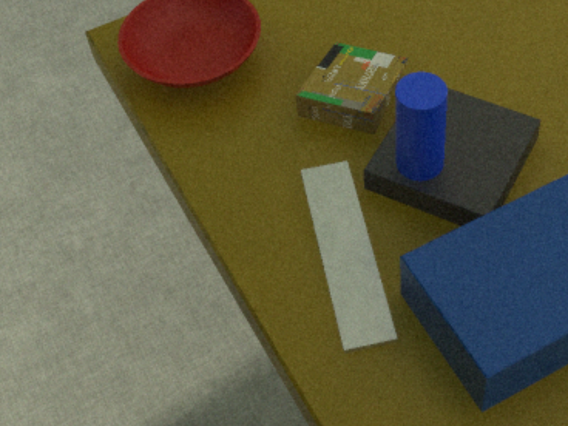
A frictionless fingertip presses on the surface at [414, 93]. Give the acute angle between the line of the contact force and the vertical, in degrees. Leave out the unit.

0

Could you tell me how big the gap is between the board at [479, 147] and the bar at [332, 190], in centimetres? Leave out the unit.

0.6

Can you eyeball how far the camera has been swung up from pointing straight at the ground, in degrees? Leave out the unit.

37

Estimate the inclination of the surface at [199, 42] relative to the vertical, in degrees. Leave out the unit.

90

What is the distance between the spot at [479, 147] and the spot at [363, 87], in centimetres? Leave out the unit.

9.2

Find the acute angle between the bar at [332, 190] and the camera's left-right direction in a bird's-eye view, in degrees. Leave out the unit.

80

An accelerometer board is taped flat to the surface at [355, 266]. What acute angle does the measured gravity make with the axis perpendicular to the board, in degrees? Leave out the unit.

0

